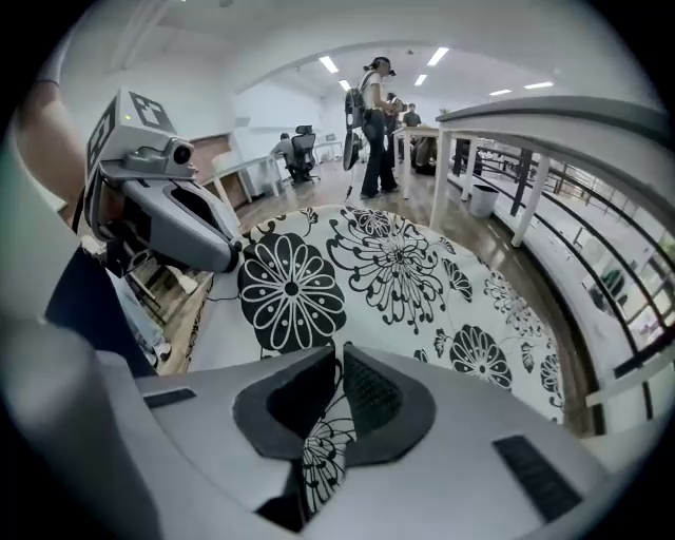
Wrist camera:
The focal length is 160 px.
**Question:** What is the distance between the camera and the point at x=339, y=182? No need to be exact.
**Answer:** 2.7 m

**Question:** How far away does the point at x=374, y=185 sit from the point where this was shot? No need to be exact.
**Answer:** 1.8 m

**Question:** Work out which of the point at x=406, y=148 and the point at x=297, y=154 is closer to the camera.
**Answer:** the point at x=406, y=148

